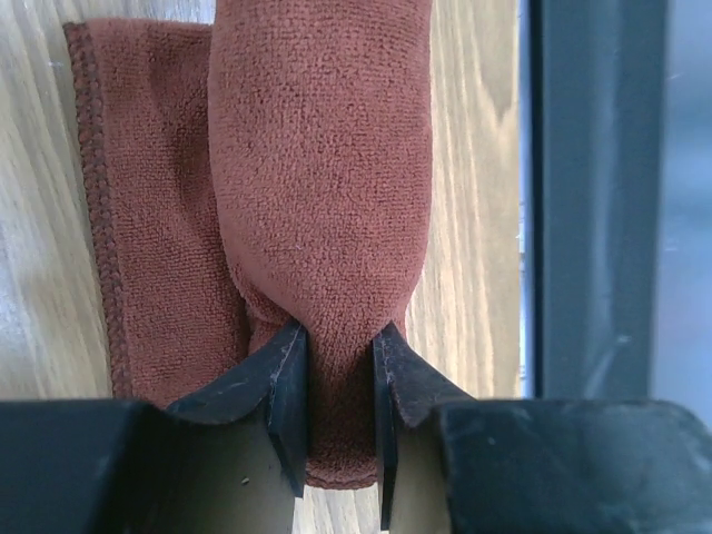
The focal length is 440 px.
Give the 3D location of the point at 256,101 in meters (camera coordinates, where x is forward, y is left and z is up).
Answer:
(0.110, 0.026, 0.043)

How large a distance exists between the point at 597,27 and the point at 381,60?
0.674 feet

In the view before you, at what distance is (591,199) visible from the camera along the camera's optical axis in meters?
0.266

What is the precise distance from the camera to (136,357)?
0.462 feet

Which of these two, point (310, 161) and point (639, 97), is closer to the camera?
point (310, 161)

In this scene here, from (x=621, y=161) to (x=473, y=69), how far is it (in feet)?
0.451

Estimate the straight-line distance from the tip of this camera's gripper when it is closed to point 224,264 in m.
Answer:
0.046

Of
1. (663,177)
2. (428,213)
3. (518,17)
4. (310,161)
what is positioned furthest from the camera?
(663,177)

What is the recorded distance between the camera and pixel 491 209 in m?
0.222

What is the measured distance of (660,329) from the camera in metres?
0.332

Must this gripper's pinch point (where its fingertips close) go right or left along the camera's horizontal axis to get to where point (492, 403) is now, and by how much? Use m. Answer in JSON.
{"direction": "right", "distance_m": 0.016}

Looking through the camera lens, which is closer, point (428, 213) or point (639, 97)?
point (428, 213)

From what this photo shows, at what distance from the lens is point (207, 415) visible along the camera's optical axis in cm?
6.6

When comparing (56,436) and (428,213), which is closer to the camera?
(56,436)

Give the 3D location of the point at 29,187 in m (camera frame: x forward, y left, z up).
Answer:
(0.122, 0.093, 0.024)

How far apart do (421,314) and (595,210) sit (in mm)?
147

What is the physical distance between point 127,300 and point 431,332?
0.132 m

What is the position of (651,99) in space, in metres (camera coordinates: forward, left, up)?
(0.284, -0.193, 0.115)

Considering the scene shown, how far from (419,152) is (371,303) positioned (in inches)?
1.80

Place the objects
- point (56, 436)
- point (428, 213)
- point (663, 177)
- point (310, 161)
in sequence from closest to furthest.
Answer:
point (56, 436), point (310, 161), point (428, 213), point (663, 177)

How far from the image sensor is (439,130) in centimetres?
19.8

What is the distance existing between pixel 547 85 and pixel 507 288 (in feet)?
0.369

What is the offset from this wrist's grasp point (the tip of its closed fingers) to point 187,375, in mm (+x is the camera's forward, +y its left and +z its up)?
(1, 54, -19)

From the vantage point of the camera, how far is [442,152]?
0.657 ft

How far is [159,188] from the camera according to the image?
0.459 feet

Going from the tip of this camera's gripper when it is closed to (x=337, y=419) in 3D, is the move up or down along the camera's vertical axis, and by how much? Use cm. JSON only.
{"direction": "down", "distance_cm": 2.5}

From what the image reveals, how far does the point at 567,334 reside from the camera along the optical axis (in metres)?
0.272
